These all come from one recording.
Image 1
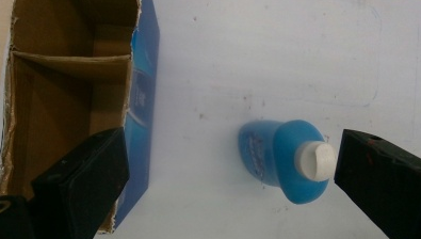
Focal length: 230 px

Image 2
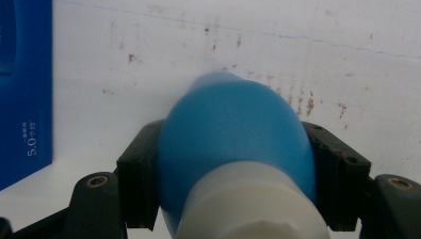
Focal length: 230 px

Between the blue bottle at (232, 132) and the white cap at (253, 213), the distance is 30 millimeters.
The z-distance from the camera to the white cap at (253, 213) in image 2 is 49 millimeters.
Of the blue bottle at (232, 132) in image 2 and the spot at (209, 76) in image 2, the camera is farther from the spot at (209, 76) in image 2.
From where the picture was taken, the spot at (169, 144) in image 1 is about 348 millimeters away.
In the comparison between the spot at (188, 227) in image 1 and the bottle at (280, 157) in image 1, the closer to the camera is the bottle at (280, 157) in image 1.
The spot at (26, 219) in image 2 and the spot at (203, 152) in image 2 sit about 292 millimeters from each other.
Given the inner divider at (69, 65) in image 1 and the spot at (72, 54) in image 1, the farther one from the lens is the spot at (72, 54) in image 1.
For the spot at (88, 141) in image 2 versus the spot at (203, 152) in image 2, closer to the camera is the spot at (203, 152) in image 2.
